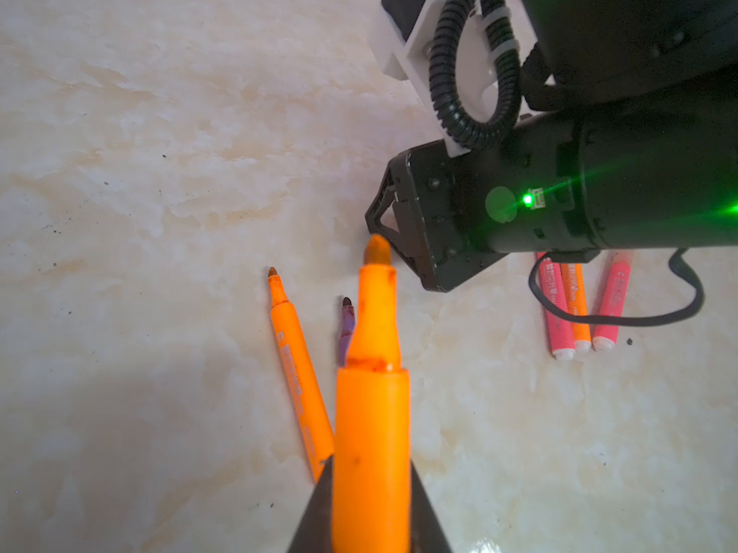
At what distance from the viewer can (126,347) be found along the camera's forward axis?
176 mm

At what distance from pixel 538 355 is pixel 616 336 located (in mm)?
73

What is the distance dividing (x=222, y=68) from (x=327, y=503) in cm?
31.8

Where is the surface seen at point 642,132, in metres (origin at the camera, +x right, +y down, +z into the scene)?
(0.081, -0.040, 0.102)

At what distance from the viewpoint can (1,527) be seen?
0.135 m

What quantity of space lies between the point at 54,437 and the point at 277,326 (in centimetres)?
10.8

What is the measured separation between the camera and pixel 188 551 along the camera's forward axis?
150mm

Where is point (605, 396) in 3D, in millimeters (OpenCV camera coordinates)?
(185, 88, 266)

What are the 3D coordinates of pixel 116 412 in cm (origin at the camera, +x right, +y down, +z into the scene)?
(-12.3, 6.2, 16.3)

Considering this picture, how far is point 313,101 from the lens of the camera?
301 mm

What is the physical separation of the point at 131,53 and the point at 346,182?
0.613 feet

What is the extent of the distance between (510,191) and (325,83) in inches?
9.54

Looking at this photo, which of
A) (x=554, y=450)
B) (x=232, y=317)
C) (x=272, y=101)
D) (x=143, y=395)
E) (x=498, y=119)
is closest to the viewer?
(x=498, y=119)

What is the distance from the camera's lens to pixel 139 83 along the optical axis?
249 millimetres

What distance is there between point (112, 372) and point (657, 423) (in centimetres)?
37.9

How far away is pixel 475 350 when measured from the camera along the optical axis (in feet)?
0.805

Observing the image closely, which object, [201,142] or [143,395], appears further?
[201,142]

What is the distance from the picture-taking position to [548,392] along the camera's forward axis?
0.821 feet

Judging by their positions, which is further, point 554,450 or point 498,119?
point 554,450

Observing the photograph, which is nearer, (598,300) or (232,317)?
(232,317)

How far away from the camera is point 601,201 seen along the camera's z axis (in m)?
0.114

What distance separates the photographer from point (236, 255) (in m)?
0.217

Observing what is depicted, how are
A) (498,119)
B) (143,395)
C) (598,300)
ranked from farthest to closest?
(598,300)
(143,395)
(498,119)
